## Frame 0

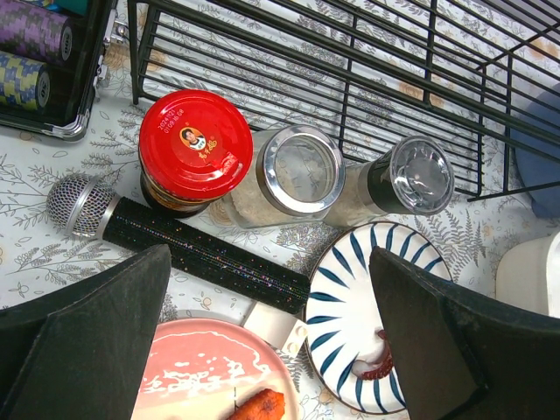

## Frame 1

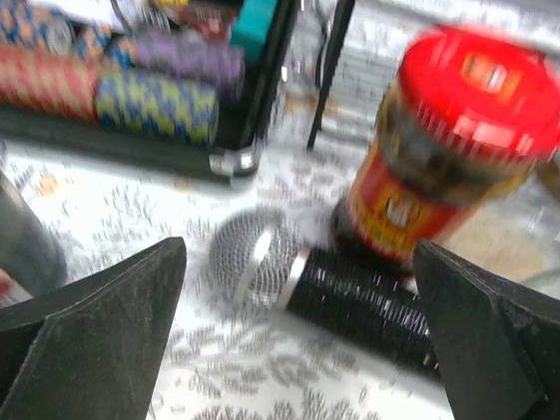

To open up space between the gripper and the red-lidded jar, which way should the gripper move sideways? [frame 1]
left
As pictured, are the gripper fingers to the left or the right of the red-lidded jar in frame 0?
right
